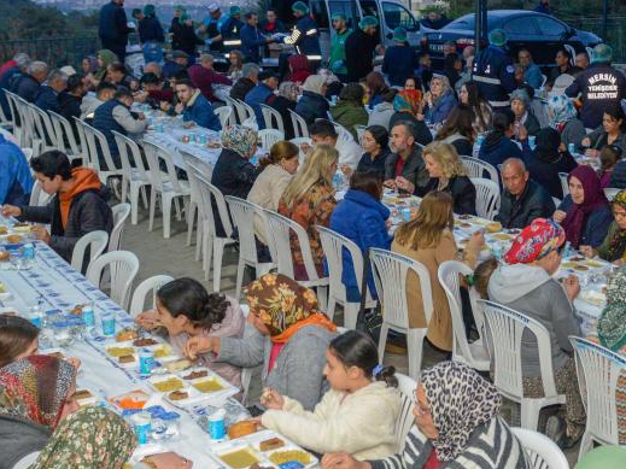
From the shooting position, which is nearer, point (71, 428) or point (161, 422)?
point (71, 428)

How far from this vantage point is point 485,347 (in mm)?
5724

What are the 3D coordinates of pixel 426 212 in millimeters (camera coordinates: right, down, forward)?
(681, -129, 6116)

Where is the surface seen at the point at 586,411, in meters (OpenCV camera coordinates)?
(1.28, 0.83, 4.70)

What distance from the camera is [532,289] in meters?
5.09

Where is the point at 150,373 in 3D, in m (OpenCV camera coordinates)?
(-0.71, 0.62, 4.85)

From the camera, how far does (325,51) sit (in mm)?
20810

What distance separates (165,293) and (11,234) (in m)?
2.67

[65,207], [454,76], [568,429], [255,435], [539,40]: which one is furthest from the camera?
[539,40]

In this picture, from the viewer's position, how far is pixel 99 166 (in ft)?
36.8

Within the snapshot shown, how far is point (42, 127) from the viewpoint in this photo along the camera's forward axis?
43.2 ft

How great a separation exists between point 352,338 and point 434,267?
7.53 feet

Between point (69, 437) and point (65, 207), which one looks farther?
point (65, 207)

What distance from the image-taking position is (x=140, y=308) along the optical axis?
19.4 ft

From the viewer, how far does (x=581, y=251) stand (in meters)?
6.35

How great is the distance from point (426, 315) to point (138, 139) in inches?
221

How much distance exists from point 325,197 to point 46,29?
33.6m

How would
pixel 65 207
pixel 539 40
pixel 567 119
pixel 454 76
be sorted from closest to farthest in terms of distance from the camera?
pixel 65 207 → pixel 567 119 → pixel 454 76 → pixel 539 40

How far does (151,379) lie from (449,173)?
3.46m

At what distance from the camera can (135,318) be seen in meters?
5.72

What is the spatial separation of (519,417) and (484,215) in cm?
276

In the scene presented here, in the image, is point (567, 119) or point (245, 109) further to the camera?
point (245, 109)

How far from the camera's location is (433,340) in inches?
243
